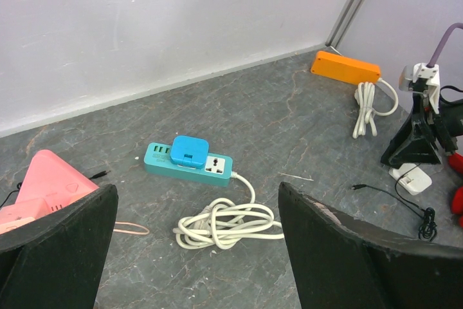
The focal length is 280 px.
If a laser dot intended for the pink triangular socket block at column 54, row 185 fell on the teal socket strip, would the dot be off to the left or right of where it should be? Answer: right
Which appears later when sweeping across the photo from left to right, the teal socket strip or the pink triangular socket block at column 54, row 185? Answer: the teal socket strip
